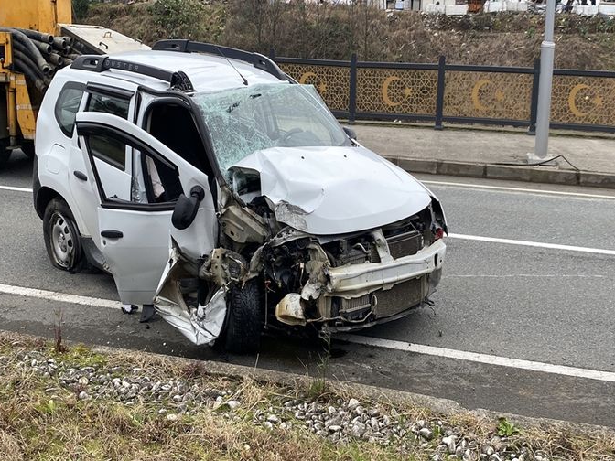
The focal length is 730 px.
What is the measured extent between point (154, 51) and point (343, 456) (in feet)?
16.9

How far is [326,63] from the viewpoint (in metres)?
16.1

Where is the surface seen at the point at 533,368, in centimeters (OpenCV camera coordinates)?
(157, 96, 510)

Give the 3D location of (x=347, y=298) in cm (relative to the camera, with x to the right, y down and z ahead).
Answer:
(26, 45, 481)

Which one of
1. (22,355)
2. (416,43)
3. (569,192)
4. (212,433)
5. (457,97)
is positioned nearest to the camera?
(212,433)

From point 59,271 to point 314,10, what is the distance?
20215mm

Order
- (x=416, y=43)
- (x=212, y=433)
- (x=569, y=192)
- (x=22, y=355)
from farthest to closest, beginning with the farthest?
(x=416, y=43) > (x=569, y=192) > (x=22, y=355) > (x=212, y=433)

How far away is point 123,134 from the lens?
5213 millimetres

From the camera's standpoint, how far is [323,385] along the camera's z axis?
4.22m

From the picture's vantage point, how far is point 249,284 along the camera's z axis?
15.9ft

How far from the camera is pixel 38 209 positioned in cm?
700

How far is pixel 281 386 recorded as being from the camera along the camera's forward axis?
4350 mm

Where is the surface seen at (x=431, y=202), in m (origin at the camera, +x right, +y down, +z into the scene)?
(0.94, -0.21, 5.55)

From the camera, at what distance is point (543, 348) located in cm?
542

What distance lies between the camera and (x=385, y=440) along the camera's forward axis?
3754 mm

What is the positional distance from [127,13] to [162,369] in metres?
30.4

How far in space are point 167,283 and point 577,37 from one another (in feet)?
99.5

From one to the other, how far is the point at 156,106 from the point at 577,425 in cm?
374

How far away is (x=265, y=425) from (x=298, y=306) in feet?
3.37

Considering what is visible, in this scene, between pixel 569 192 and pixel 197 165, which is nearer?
pixel 197 165

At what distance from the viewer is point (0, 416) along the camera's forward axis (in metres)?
3.79

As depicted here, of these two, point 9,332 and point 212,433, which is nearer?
point 212,433

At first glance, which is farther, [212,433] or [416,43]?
[416,43]
